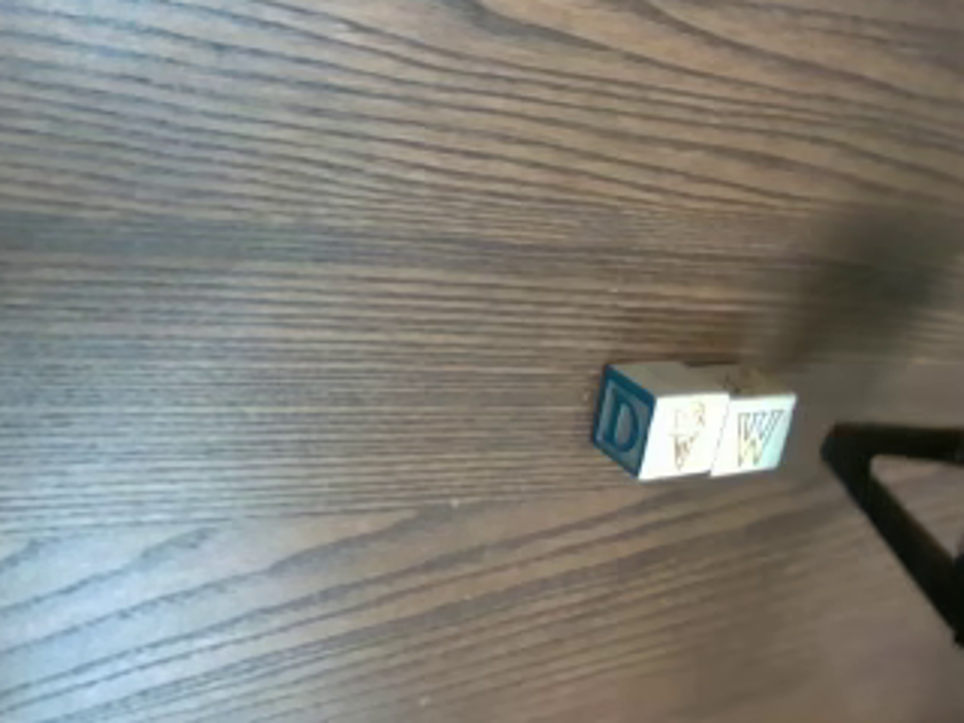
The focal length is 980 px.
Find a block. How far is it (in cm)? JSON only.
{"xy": [661, 399], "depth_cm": 30.6}
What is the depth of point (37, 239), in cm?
23.7
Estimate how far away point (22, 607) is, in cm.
27.7
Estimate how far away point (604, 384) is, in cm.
32.6
